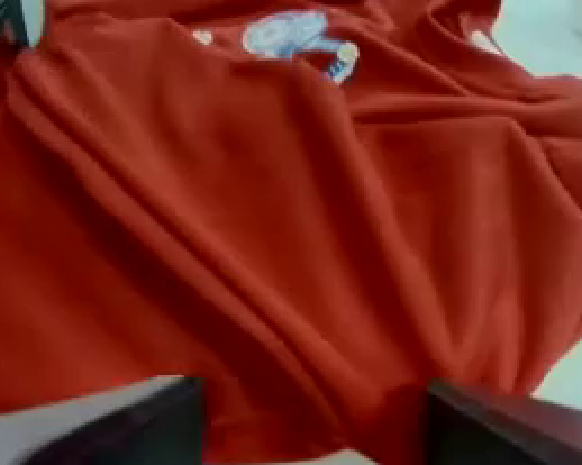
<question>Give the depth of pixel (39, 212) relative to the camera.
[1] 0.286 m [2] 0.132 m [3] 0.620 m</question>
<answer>2</answer>
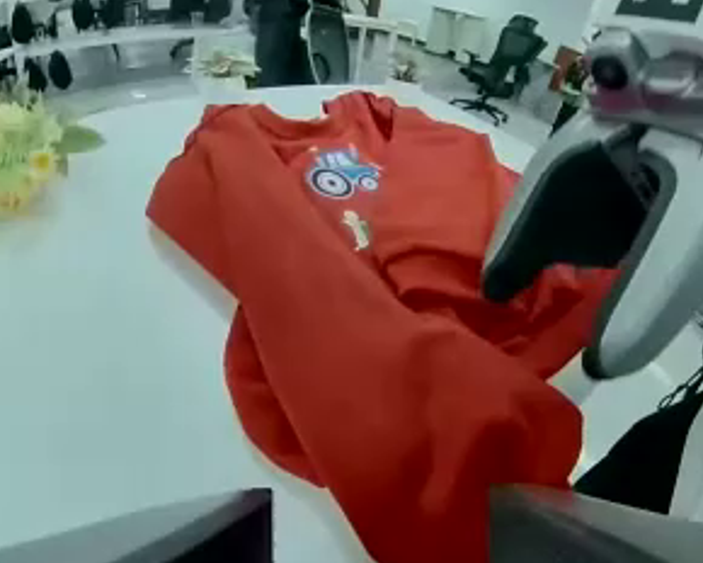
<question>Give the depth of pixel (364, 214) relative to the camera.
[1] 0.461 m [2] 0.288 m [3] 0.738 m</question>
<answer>2</answer>
